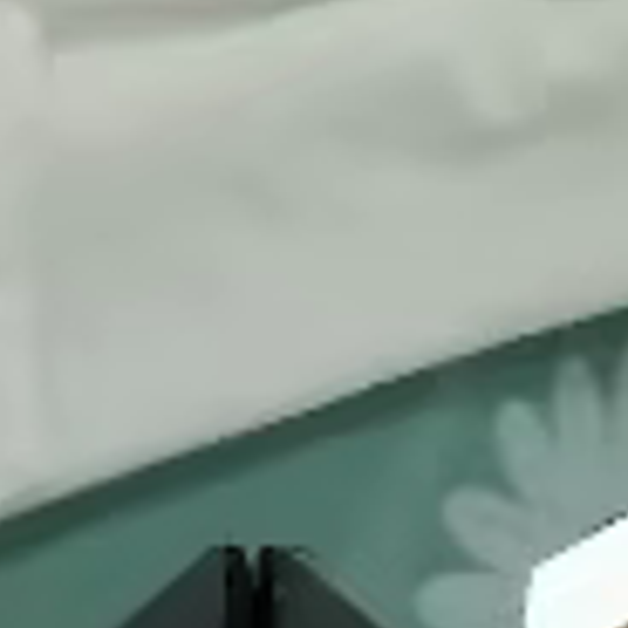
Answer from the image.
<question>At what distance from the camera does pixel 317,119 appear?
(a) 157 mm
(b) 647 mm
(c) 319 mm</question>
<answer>c</answer>
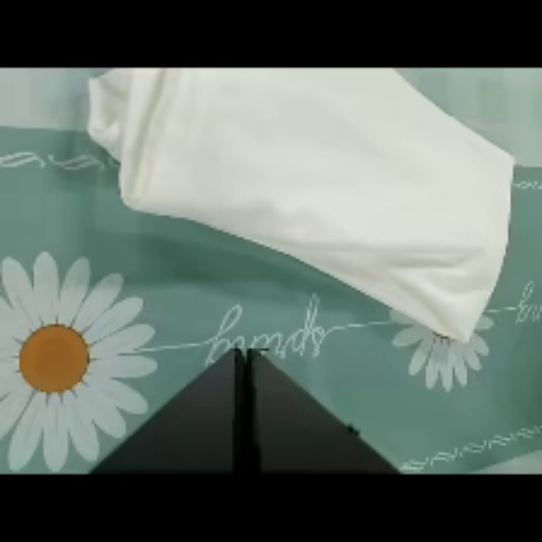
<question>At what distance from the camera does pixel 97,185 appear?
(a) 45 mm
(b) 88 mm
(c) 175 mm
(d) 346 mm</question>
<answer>d</answer>
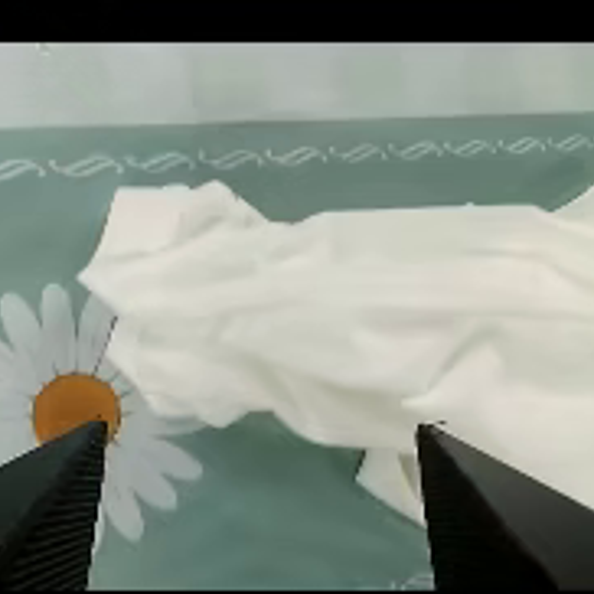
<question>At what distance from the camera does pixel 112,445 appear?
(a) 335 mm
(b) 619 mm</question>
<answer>a</answer>
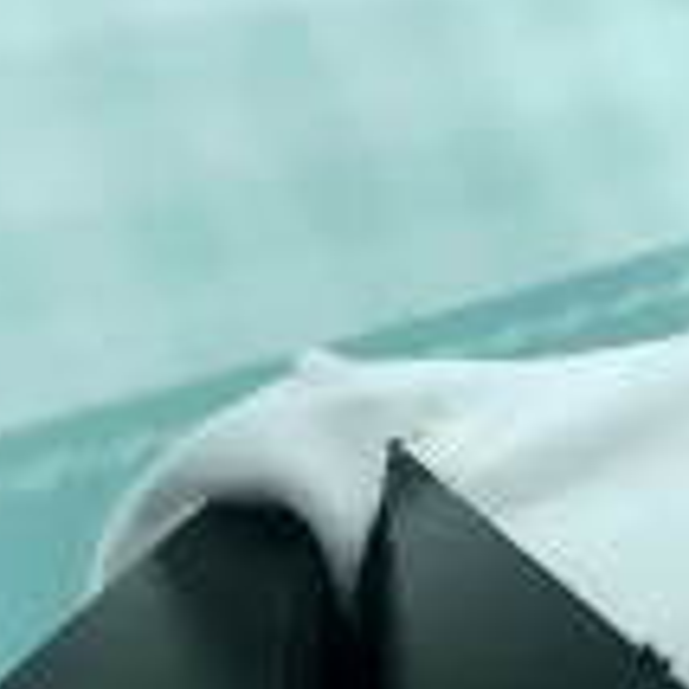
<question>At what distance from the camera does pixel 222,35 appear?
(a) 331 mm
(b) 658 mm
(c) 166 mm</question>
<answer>b</answer>
